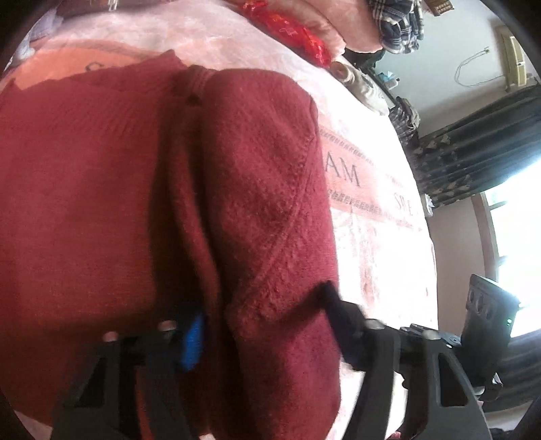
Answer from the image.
Tell me the distance from the viewpoint to the spot at (361, 190). 302 millimetres
Distance from camera to the spot at (357, 391) minus distance to the spot at (330, 273): what is it? 75 millimetres
How far does the spot at (220, 163) lie from the point of view of this shot? 100 millimetres
Between the spot at (366, 195) and the spot at (380, 170), how much farther out is the latter? 76 millimetres
What distance is the spot at (188, 209) from the camera at? 102 millimetres
